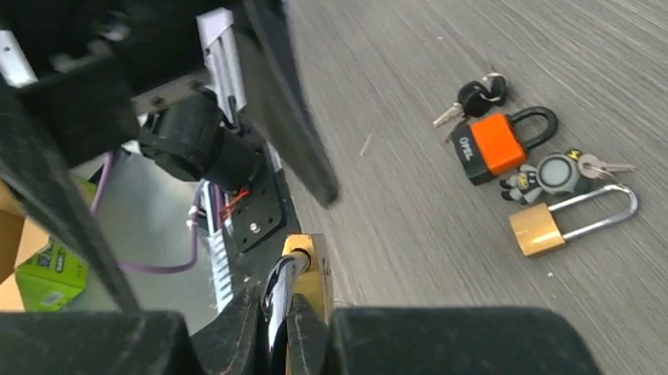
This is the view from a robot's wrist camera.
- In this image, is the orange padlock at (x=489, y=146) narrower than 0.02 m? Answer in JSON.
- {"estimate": false}
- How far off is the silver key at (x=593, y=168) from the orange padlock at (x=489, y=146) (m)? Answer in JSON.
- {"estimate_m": 0.061}
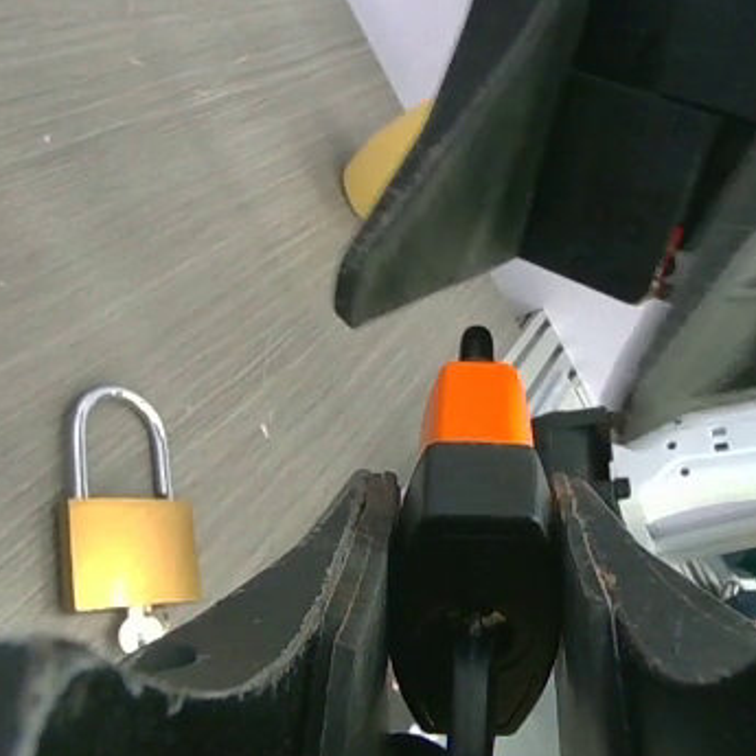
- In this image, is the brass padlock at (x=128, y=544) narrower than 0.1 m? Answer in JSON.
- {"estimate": true}
